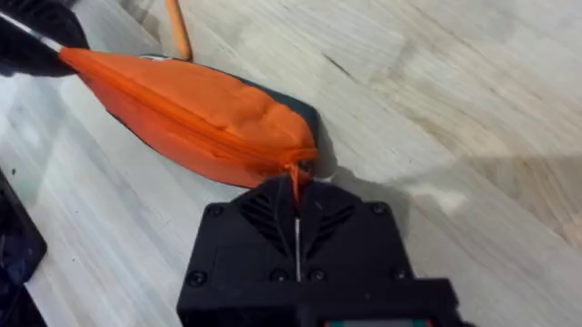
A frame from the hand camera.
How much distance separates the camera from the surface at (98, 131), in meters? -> Approximately 0.380 m.
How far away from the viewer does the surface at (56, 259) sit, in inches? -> Close to 16.0 in.
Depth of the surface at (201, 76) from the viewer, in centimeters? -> About 24.0 cm from the camera.
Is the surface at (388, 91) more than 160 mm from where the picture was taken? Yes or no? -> yes
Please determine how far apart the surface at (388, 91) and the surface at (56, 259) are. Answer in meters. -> About 0.426 m, straight-line.
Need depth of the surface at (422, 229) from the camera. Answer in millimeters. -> 238 mm from the camera.
